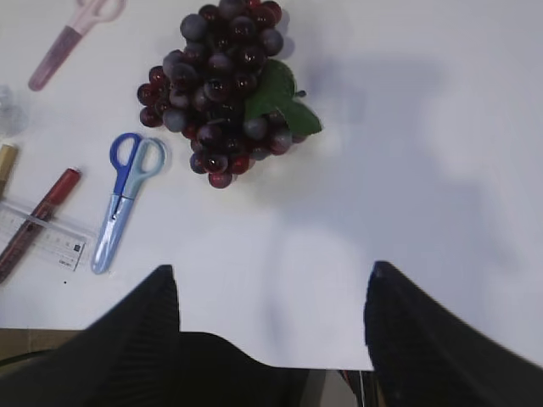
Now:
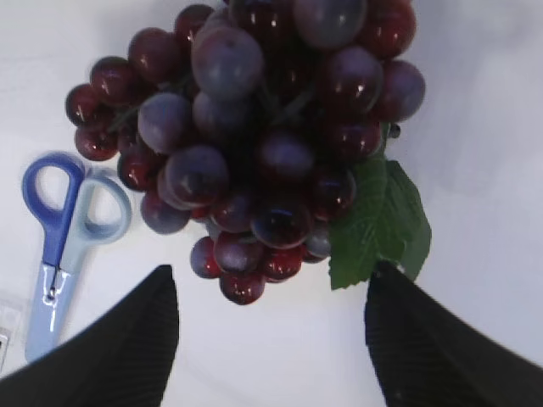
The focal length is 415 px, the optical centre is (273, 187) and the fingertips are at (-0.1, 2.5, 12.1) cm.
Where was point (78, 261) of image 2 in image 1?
[133, 189]
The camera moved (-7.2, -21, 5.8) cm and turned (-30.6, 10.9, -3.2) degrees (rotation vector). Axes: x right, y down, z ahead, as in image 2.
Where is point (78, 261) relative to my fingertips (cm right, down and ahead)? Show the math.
Same point in image 1: (133, 189)
Lens distortion: small
Without the rotation = (133, 189) rotated by (30.6, -10.9, 3.2) degrees = (9, -83)
Disparity in y = -83 − 261 = -344 px
Pixels from centre = -83 − 187 = -270 px
Depth = (focal length × move down − pixels from centre × move ahead) ÷ disparity = (415 × (-21) − (-270) × 5.8) ÷ (-344) = (-8715 − (-1566)) ÷ (-344) = -7149 ÷ (-344) = 20.8 cm
Right of the camera ≈ -9.6 cm
Down from the camera ≈ 3.7 cm
Offset = (right, down, depth) − fingertips = (-9.6, 3.7, 20.8) − (-0.1, 2.5, 12.1) = (-9.5, 1.2, 8.7) cm
Between the fingers? no
